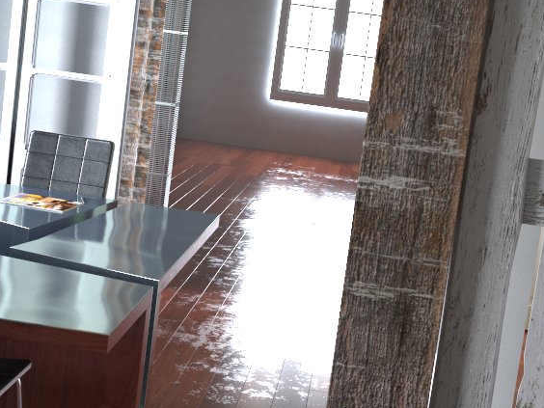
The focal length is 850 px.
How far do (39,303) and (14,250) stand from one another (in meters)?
0.60

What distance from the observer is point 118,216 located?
3860 mm

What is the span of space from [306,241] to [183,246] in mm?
3202

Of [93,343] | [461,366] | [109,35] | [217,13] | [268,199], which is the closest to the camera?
[461,366]

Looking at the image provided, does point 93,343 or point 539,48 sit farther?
point 93,343

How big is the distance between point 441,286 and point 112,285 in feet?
5.34

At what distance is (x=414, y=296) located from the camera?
59.2 inches

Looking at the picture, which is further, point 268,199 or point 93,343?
point 268,199

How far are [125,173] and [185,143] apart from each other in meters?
6.24

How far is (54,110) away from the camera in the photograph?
523 cm

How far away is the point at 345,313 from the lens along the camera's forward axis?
1526 mm

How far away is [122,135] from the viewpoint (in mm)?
4843

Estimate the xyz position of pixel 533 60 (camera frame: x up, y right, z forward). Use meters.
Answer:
(0.25, 0.45, 1.44)

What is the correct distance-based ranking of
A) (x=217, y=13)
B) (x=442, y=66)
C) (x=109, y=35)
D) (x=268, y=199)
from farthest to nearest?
1. (x=217, y=13)
2. (x=268, y=199)
3. (x=109, y=35)
4. (x=442, y=66)

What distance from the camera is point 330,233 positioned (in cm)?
699

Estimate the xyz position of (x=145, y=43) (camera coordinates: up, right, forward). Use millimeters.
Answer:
(885, -700, 4722)

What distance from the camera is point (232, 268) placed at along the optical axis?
5.67 m

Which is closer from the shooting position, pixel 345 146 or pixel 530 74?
pixel 530 74

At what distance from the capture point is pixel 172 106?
4731mm

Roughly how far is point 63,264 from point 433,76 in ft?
6.66

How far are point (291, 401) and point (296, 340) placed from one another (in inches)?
29.3

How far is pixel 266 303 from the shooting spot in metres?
5.04

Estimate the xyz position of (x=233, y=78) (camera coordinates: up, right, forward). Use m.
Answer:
(1.66, -0.51, 11.29)
